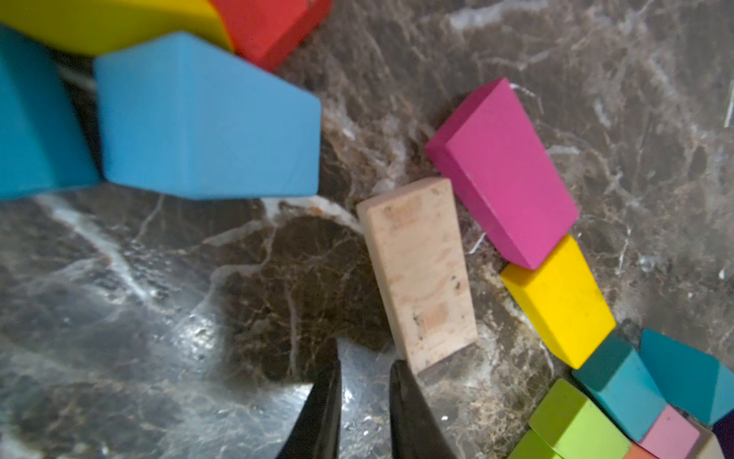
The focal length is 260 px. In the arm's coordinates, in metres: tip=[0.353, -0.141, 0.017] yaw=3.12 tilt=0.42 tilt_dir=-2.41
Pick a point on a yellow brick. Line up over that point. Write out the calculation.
Yellow brick: pixel (560, 301)
Spot straight below the gripper: (359, 362)
Offset right in the picture: about 0.083 m
Offset up in the picture: about 0.020 m
Picture right, in the arm's axes = (cos(yaw), sin(yaw)) = (cos(3.12), sin(3.12)) = (-1.000, 0.022)
Picture up, in the arm's axes = (-sin(yaw), cos(yaw)) = (-0.022, -1.000)
Move = offset right * picture right + offset up * picture up = 0.083 * (-1.000, 0.022) + 0.020 * (-0.022, -1.000) = (-0.083, -0.018) m
Target = tip + move = (0.353, -0.141) + (-0.083, -0.018) = (0.270, -0.159) m
Length of the move = sqrt((-0.083)^2 + (-0.018)^2) = 0.085 m
Already lined up (within 0.02 m)? 0.085 >= 0.02, so no
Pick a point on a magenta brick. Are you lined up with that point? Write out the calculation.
Magenta brick: pixel (504, 170)
Spot straight below the gripper: (359, 362)
Offset right in the picture: about 0.045 m
Offset up in the picture: about 0.070 m
Picture right, in the arm's axes = (cos(yaw), sin(yaw)) = (cos(3.12), sin(3.12)) = (-1.000, 0.022)
Picture up, in the arm's axes = (-sin(yaw), cos(yaw)) = (-0.022, -1.000)
Move = offset right * picture right + offset up * picture up = 0.045 * (-1.000, 0.022) + 0.070 * (-0.022, -1.000) = (-0.047, -0.069) m
Target = tip + move = (0.353, -0.141) + (-0.047, -0.069) = (0.306, -0.210) m
Length of the move = sqrt((-0.047)^2 + (-0.069)^2) = 0.083 m
Lined up (within 0.02 m)? 0.083 >= 0.02, so no
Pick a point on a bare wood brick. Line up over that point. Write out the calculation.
Bare wood brick: pixel (419, 275)
Spot straight below the gripper: (359, 362)
Offset right in the picture: about 0.016 m
Offset up in the picture: about 0.037 m
Picture right, in the arm's axes = (cos(yaw), sin(yaw)) = (cos(3.12), sin(3.12)) = (-1.000, 0.022)
Picture up, in the arm's axes = (-sin(yaw), cos(yaw)) = (-0.022, -1.000)
Move = offset right * picture right + offset up * picture up = 0.016 * (-1.000, 0.022) + 0.037 * (-0.022, -1.000) = (-0.017, -0.037) m
Target = tip + move = (0.353, -0.141) + (-0.017, -0.037) = (0.336, -0.178) m
Length of the move = sqrt((-0.017)^2 + (-0.037)^2) = 0.041 m
Already lined up (within 0.02 m)? 0.041 >= 0.02, so no
